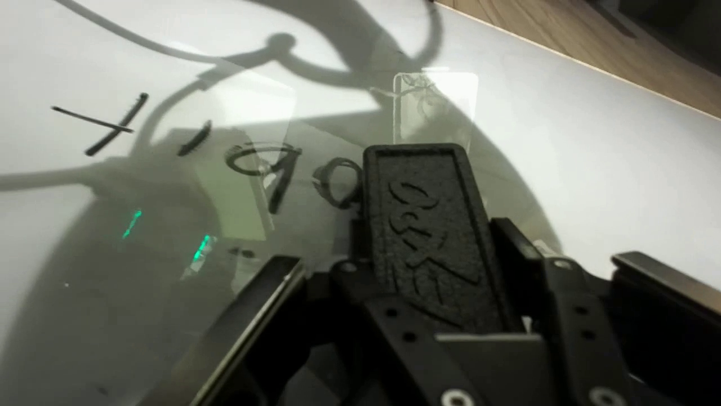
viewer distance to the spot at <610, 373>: 7 cm
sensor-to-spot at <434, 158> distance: 18 cm
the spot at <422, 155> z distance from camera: 19 cm
